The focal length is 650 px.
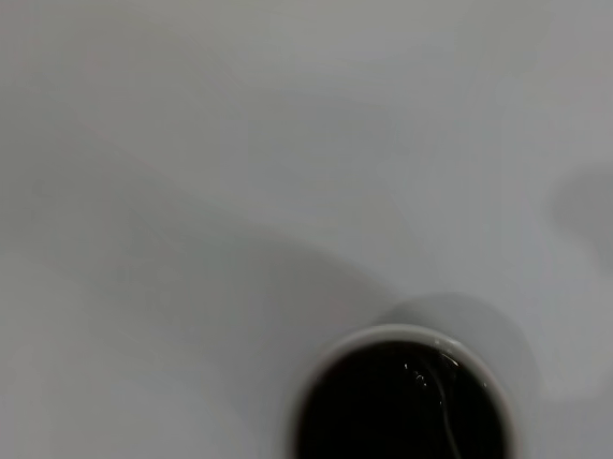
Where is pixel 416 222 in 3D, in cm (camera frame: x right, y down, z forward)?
(5.3, -0.3, 31.4)

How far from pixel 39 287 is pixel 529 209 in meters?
0.24

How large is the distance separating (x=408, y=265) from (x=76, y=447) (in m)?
0.17

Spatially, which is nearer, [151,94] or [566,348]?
[566,348]

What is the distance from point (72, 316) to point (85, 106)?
0.383 feet

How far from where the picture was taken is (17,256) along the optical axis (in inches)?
13.32

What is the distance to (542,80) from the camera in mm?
328

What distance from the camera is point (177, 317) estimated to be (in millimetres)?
316

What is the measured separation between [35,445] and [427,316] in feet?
0.63

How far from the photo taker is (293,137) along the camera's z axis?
1.109 ft

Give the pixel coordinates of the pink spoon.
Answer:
(449, 428)

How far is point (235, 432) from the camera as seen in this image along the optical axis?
0.968 feet

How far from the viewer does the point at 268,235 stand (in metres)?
0.32

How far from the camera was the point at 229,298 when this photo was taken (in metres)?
0.32

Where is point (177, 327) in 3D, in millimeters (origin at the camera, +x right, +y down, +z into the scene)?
(-62, 47, 314)

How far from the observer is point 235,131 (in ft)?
1.13
